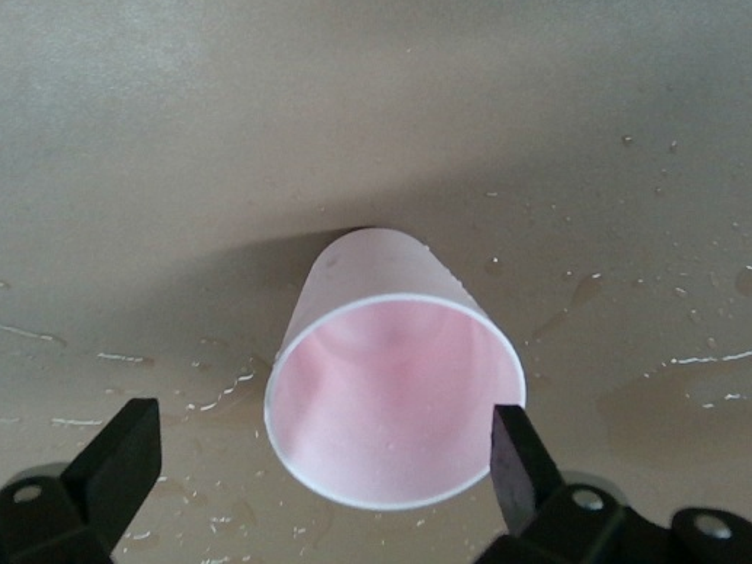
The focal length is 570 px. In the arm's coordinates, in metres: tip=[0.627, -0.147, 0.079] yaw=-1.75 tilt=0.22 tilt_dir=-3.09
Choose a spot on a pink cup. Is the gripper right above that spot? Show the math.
Pink cup: pixel (381, 425)
Where the gripper would land: (328, 304)
Error right in the picture ~ 0.019 m
Error up in the picture ~ -0.025 m
Picture right, in the arm's axes = (cos(yaw), sin(yaw)) = (cos(-1.75), sin(-1.75)) = (-0.178, -0.984)
Picture up, in the arm's axes = (-sin(yaw), cos(yaw)) = (0.984, -0.178)
Move = error right * picture right + error up * picture up = 0.019 * (-0.178, -0.984) + (-0.025) * (0.984, -0.178) = (-0.028, -0.014) m
Target = tip + move = (0.627, -0.147) + (-0.028, -0.014) = (0.599, -0.161) m
Distance to move = sqrt((-0.028)**2 + (-0.014)**2) = 0.031 m
Lined up (within 0.02 m)? 0.031 >= 0.02, so no
